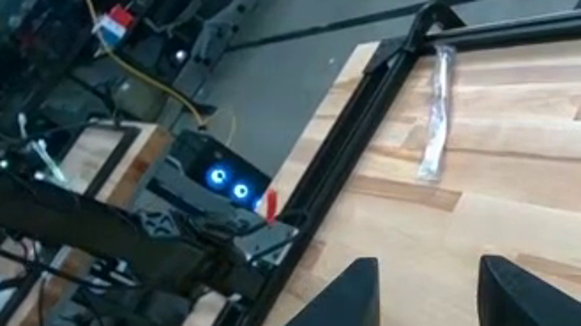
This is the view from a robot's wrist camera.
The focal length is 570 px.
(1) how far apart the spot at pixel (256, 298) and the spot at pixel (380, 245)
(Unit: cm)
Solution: 17.5 centimetres
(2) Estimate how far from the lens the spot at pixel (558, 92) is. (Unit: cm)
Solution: 51.4 centimetres
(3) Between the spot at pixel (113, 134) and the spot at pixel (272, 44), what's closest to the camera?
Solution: The spot at pixel (113, 134)
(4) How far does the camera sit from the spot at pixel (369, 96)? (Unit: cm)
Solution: 76.1 centimetres
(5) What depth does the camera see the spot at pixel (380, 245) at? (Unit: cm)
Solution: 59.4 centimetres
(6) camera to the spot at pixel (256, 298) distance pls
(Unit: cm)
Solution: 68.2 centimetres
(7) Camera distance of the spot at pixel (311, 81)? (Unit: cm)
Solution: 336.3 centimetres
